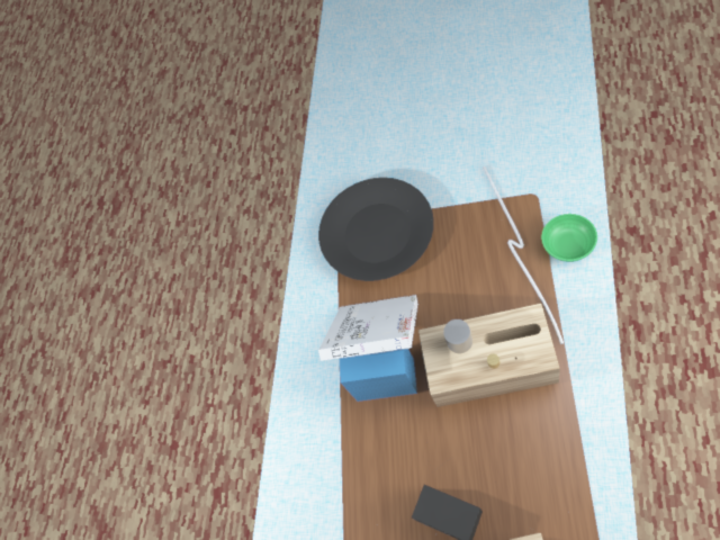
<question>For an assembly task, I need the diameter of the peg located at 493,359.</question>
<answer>roughly 19mm</answer>
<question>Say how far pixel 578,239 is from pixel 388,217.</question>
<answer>roughly 348mm</answer>
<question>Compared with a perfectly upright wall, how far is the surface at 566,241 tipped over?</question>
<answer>roughly 90 degrees</answer>
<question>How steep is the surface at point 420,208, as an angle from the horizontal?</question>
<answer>roughly 28 degrees</answer>
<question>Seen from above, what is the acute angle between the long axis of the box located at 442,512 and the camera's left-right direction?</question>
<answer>roughly 24 degrees</answer>
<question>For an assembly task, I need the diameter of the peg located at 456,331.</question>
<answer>roughly 41mm</answer>
